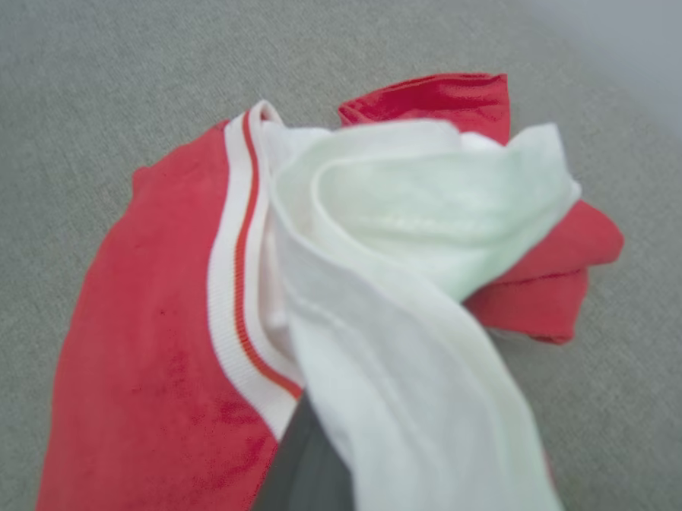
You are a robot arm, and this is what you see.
Find the distance between the spot at pixel (591, 179) and the camera.
About 205mm.
Check: the spot at pixel (368, 81) nearer than 400mm to camera? Return a boolean.
True
The spot at pixel (323, 43) is how far from the camera?
About 238mm.
Between the spot at pixel (108, 130) and the spot at pixel (649, 240), how far is it?
About 308mm.
Relative to the camera, is the spot at pixel (649, 240) nearer than the spot at pixel (103, 67)? Return a boolean.
True
What distance separates the spot at pixel (80, 124) from the camera?
About 218mm.
